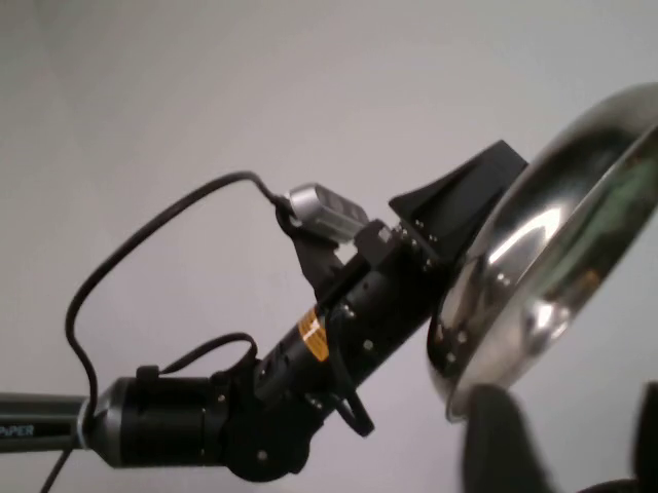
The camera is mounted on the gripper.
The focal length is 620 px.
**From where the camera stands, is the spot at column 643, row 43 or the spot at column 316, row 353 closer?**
spot at column 316, row 353

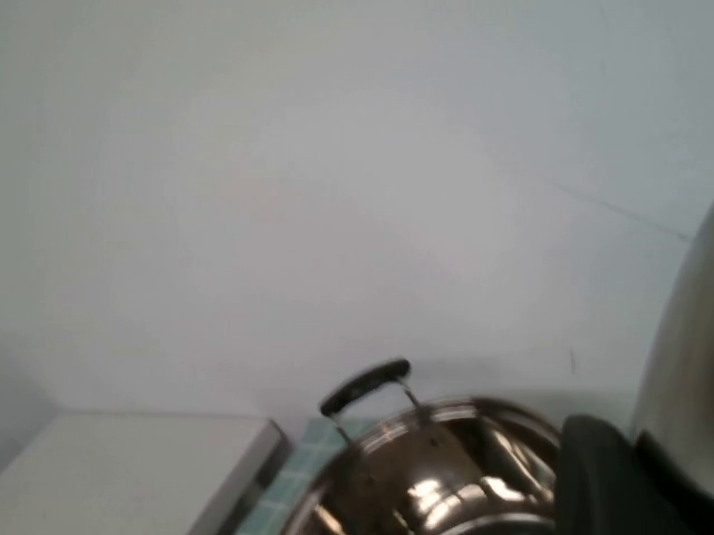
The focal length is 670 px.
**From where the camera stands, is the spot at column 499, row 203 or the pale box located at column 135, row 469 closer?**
spot at column 499, row 203

